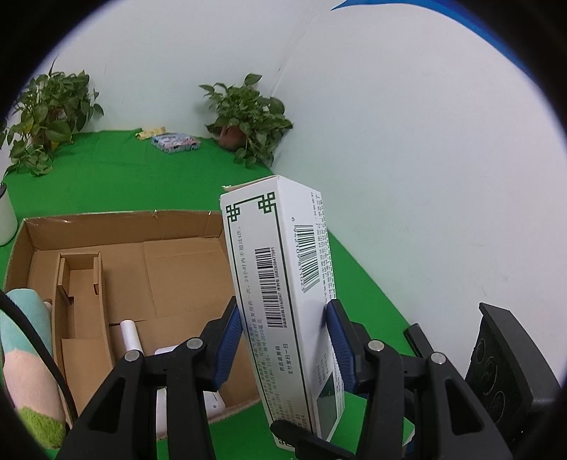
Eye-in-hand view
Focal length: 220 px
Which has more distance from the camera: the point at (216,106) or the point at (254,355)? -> Seen from the camera, of the point at (254,355) and the point at (216,106) the further one is the point at (216,106).
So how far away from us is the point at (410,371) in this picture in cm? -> The point at (410,371) lies at roughly 6.3 cm from the camera.
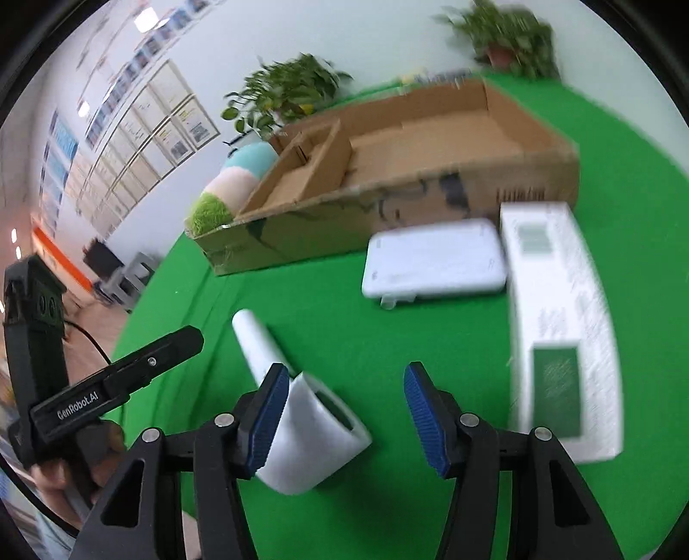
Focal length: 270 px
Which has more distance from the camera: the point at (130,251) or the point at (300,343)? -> Seen from the camera, of the point at (300,343) and the point at (130,251) the further one is the point at (130,251).
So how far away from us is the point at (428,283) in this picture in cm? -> The point at (428,283) lies at roughly 17.5 cm from the camera.
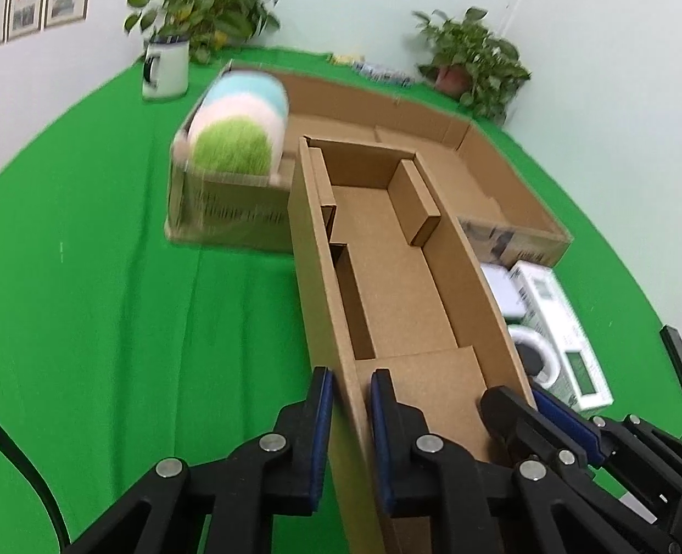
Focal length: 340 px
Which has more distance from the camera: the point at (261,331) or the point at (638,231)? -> Seen from the camera, of the point at (638,231) and the point at (261,331) the further one is the point at (638,231).
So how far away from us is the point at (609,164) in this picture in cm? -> The point at (609,164) lies at roughly 63.3 cm from the camera.
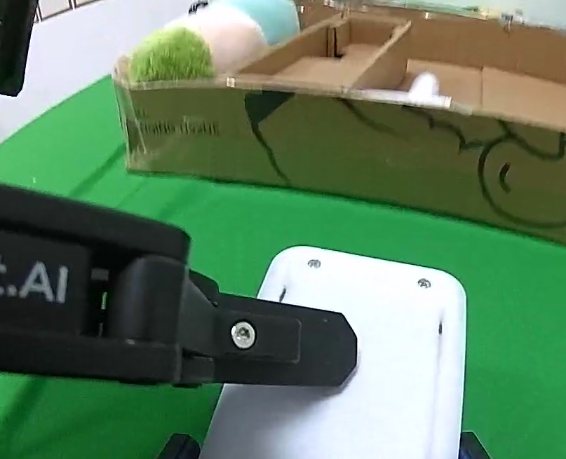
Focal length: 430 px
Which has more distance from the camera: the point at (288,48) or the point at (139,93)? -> Seen from the camera, of the point at (139,93) and the point at (288,48) the further one is the point at (288,48).
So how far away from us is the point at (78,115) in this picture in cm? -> The point at (78,115) lies at roughly 46.5 cm from the camera.
